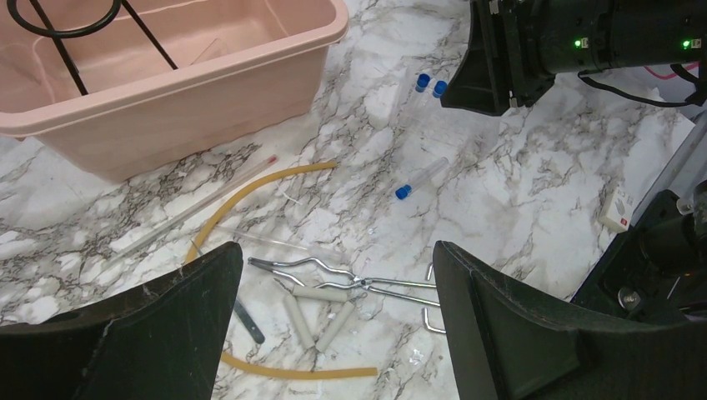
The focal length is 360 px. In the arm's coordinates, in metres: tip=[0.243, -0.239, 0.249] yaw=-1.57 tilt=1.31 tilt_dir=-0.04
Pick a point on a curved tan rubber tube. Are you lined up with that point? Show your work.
Curved tan rubber tube: at (286, 374)
Spot straight below the gripper: (308, 321)
Error right in the picture ≈ -0.018 m
Error up in the picture ≈ -0.049 m
Picture right, in the arm's axes = (cos(yaw), sin(yaw)) = (cos(-1.57), sin(-1.57)) = (0.001, -1.000)
Picture up, in the arm's axes = (-sin(yaw), cos(yaw)) = (1.000, 0.001)
Move = error right * picture right + error up * picture up = -0.018 * (0.001, -1.000) + (-0.049) * (1.000, 0.001) = (-0.049, 0.018) m
Target = tip + move = (0.243, -0.239) + (-0.049, 0.018) = (0.194, -0.221) m
Length of the move = sqrt((-0.049)^2 + 0.018^2) = 0.052 m
Lined up (within 0.02 m)? 0.052 >= 0.02, so no
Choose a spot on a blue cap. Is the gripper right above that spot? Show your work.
Blue cap: at (403, 192)
Spot straight below the gripper: (308, 321)
Error right in the picture ≈ 0.103 m
Error up in the picture ≈ 0.145 m
Picture right, in the arm's axes = (cos(yaw), sin(yaw)) = (cos(-1.57), sin(-1.57)) = (0.001, -1.000)
Picture up, in the arm's axes = (-sin(yaw), cos(yaw)) = (1.000, 0.001)
Move = error right * picture right + error up * picture up = 0.103 * (0.001, -1.000) + 0.145 * (1.000, 0.001) = (0.145, -0.103) m
Target = tip + move = (0.243, -0.239) + (0.145, -0.103) = (0.388, -0.342) m
Length of the move = sqrt(0.145^2 + (-0.103)^2) = 0.178 m
Lined up (within 0.02 m)? 0.178 >= 0.02, so no
